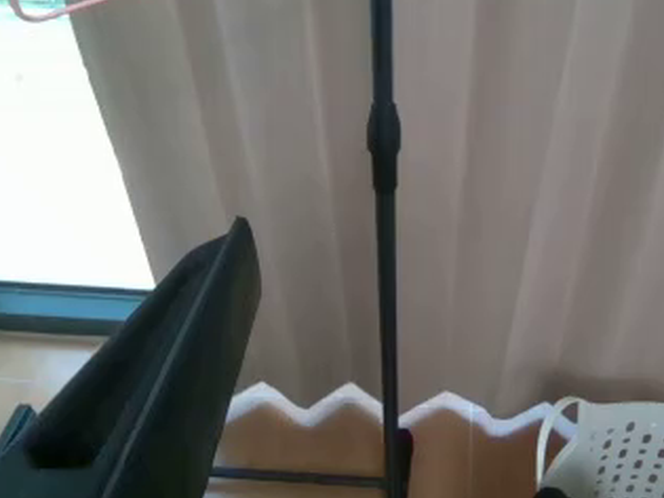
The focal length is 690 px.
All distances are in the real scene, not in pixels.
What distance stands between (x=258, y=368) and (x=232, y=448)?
0.169 m

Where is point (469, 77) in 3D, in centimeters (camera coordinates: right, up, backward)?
(19.3, 23.9, -94.8)

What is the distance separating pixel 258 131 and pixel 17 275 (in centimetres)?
96.2

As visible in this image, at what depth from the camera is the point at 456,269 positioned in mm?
1195

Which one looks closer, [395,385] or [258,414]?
[395,385]

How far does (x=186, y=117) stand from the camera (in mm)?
1074

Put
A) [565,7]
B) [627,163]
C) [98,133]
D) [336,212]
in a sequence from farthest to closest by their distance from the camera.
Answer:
1. [98,133]
2. [336,212]
3. [627,163]
4. [565,7]

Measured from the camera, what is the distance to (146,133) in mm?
1086

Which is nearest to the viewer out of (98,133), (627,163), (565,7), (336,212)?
(565,7)

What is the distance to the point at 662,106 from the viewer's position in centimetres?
88.7

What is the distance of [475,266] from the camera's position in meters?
1.173

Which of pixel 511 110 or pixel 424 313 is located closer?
pixel 511 110

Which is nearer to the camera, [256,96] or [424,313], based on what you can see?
[256,96]

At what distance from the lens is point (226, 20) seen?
0.930 m

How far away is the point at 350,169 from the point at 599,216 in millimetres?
400

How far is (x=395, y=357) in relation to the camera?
920 mm

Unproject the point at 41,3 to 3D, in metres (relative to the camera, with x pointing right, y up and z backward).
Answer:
(-0.469, 0.404, -1.258)

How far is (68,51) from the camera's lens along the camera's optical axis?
52.06 inches

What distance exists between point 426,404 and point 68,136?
2.913ft

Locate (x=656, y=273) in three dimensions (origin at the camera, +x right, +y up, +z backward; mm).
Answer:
(542, -39, -1071)

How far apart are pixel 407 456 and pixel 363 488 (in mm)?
105

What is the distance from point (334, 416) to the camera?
146.6 centimetres

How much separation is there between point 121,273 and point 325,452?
2.108 ft
